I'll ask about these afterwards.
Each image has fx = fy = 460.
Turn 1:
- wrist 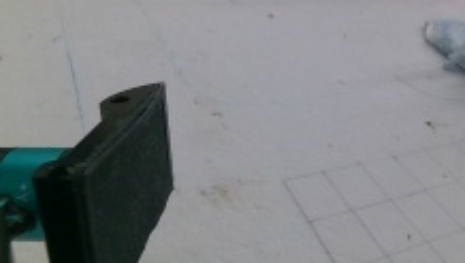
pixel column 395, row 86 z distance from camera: 10.9 inches
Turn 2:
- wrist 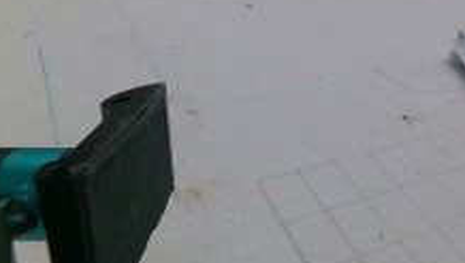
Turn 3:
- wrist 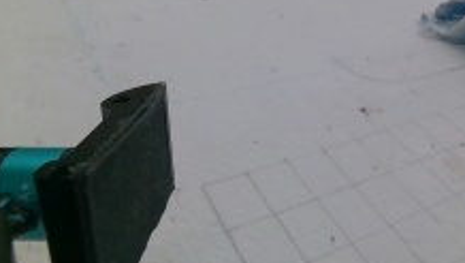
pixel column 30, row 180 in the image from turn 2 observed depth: 3.1 inches
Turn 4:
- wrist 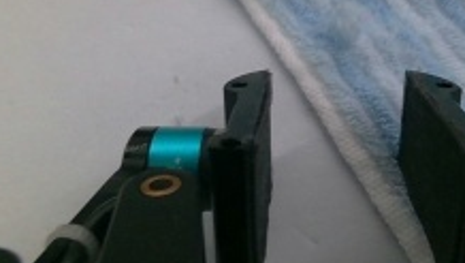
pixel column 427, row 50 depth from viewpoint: 4.8 inches
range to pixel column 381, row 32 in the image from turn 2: 13.0 inches
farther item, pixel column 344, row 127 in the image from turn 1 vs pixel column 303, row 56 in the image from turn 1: pixel column 303, row 56 in the image from turn 1
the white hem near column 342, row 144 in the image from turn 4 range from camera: 4.5 inches
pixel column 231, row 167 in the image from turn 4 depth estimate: 2.8 inches
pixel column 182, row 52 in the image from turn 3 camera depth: 10.7 inches
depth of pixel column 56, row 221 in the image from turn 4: 4.5 inches
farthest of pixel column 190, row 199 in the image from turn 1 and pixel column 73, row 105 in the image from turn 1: pixel column 73, row 105 in the image from turn 1
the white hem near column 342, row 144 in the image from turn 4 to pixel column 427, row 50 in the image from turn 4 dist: 1.5 inches
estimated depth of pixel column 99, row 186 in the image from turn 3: 2.8 inches
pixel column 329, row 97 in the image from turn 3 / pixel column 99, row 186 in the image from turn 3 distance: 7.5 inches
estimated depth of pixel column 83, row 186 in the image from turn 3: 2.7 inches
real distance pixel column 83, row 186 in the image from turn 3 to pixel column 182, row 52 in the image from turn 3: 8.3 inches
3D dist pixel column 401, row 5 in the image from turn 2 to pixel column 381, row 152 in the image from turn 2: 8.5 inches
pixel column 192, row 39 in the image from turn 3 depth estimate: 11.3 inches
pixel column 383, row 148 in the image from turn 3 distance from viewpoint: 8.5 inches
